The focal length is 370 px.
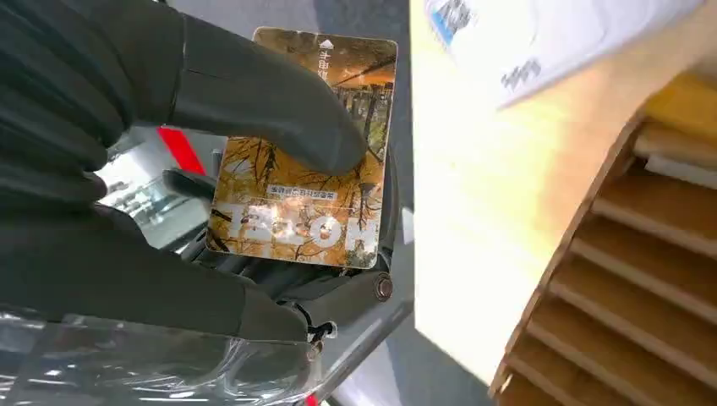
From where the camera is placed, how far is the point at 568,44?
18.6 cm

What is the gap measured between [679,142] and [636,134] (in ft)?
0.049

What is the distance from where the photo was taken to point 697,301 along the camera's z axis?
0.144 meters

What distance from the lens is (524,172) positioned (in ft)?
0.923

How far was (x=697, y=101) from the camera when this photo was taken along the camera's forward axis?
0.514 feet

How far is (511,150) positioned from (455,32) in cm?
10.2

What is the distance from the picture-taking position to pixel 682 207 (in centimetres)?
15.5

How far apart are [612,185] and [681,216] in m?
0.027

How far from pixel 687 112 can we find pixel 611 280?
82 millimetres

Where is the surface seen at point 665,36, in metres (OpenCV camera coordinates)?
(0.152, -0.084, 0.179)

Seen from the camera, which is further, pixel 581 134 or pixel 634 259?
pixel 581 134

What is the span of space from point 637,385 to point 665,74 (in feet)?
0.507

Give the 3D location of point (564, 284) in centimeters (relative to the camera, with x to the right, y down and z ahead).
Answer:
(10.6, 4.1, 18.8)

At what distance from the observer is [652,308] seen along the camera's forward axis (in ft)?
0.555

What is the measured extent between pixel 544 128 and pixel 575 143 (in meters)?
0.022

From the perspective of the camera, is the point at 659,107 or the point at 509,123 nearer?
the point at 659,107

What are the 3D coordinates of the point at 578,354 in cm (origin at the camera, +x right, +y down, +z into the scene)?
(11.1, 7.5, 18.3)

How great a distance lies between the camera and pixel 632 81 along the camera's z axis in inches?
7.79

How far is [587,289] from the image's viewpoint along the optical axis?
0.183 m

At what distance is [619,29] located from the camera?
0.552 feet

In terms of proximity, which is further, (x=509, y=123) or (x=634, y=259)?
(x=509, y=123)
